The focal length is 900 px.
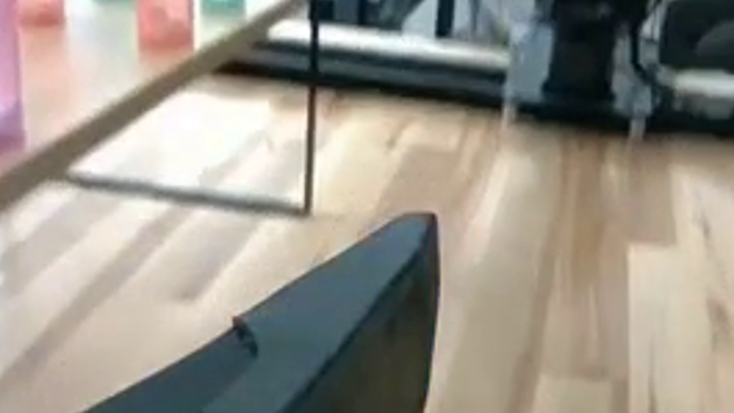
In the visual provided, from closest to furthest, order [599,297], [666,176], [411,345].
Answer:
[411,345] < [599,297] < [666,176]

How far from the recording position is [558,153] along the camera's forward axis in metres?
0.67

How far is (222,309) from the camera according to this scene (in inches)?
19.13

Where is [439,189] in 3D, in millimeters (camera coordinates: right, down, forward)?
(50, -11, 614)

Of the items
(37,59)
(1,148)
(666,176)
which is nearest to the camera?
(1,148)

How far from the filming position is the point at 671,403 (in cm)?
41.3

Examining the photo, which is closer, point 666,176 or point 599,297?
point 599,297

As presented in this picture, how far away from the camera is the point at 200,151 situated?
2.165 ft

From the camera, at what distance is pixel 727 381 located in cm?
42.7

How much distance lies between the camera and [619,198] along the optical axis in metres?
0.61

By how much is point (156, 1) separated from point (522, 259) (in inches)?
10.23

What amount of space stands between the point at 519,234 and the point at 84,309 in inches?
9.54

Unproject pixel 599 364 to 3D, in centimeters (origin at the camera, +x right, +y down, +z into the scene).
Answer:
(11.5, 7.9, 44.2)

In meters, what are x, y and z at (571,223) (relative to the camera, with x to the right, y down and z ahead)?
(0.132, 0.012, 0.575)

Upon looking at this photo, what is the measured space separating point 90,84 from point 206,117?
374 millimetres

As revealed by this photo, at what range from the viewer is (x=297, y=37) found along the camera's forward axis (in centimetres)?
84.9

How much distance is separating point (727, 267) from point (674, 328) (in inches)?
3.32

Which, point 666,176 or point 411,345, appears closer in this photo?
point 411,345

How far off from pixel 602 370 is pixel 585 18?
1.179 ft

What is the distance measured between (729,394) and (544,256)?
0.486 feet

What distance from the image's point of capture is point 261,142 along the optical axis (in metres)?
0.67

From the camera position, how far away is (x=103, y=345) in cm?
45.7
